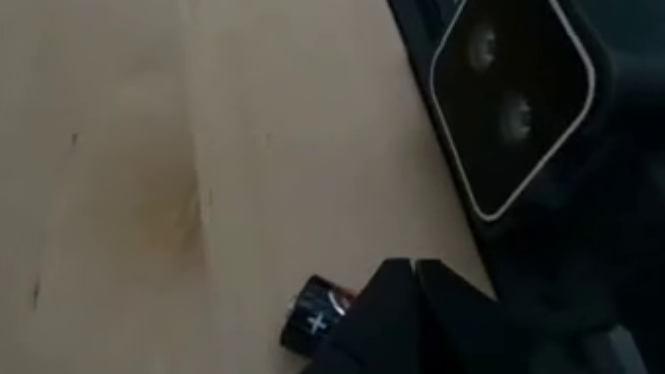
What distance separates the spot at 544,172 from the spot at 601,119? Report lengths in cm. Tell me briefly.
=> Taking depth into account, the spot at 544,172 and the spot at 601,119 are 1.4 cm apart.
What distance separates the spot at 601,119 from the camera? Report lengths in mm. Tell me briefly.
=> The estimated depth of the spot at 601,119 from the camera is 98 mm.
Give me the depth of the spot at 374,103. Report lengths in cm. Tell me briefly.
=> The depth of the spot at 374,103 is 15.8 cm.
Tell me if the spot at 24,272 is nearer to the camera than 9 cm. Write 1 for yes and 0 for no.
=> 0
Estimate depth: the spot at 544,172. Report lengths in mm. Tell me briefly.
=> Along the camera's viewing axis, the spot at 544,172 is 108 mm out.
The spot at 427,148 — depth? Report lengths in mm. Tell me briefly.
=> The camera sees the spot at 427,148 at a depth of 152 mm.
